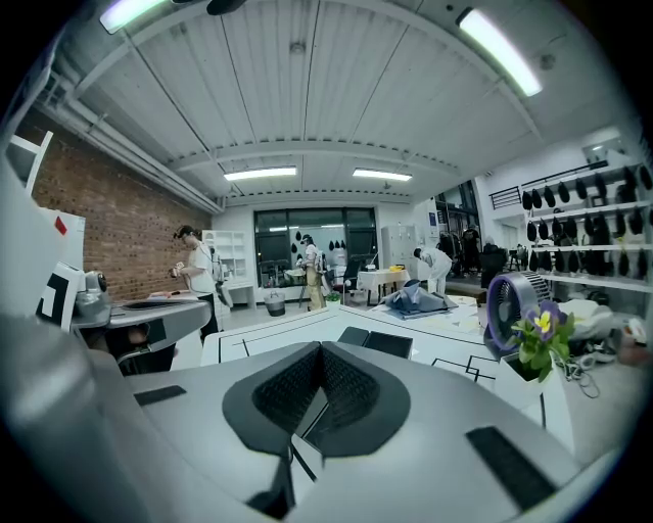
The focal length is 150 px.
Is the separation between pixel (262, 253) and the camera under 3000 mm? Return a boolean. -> False
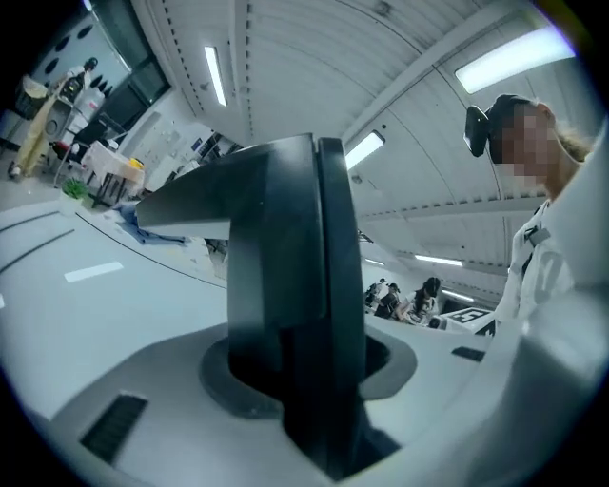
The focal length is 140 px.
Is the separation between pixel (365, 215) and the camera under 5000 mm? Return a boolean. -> True
